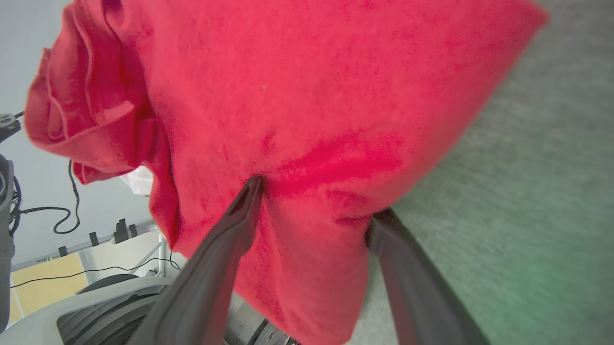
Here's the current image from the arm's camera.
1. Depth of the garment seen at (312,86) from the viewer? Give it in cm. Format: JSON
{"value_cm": 8.2}
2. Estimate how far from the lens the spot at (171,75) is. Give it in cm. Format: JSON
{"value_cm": 12.3}
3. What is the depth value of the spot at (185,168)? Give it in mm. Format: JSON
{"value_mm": 140}
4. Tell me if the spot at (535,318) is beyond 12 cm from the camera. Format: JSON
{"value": false}
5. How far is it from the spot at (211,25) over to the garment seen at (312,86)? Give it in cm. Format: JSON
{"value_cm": 5.6}
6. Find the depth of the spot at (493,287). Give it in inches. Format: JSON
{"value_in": 2.8}
